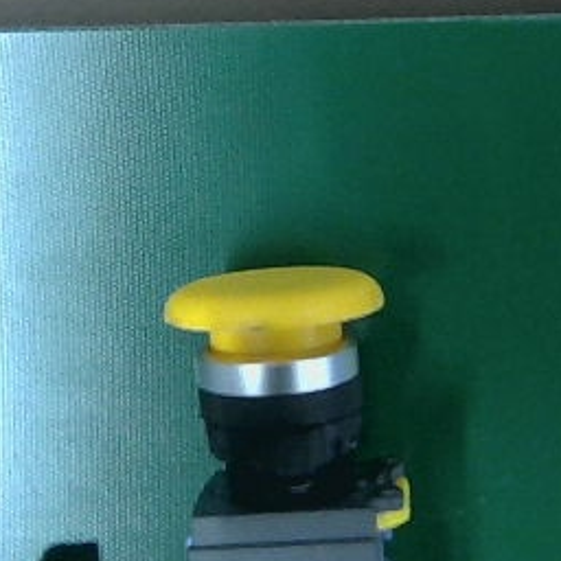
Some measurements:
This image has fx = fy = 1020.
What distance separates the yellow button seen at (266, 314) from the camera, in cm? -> I'd estimate 18.4 cm.
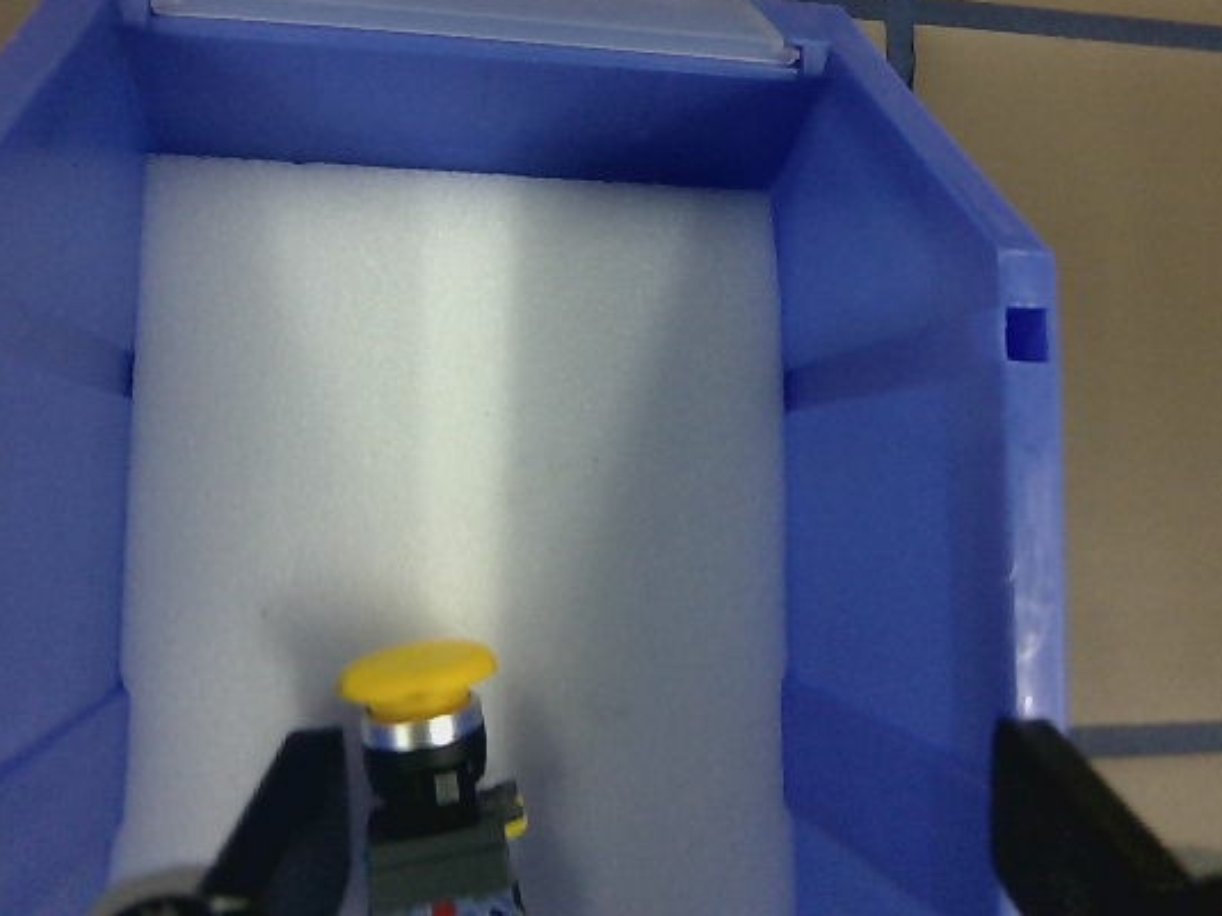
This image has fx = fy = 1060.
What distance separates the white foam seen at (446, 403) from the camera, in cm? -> I'd estimate 28.8 cm.
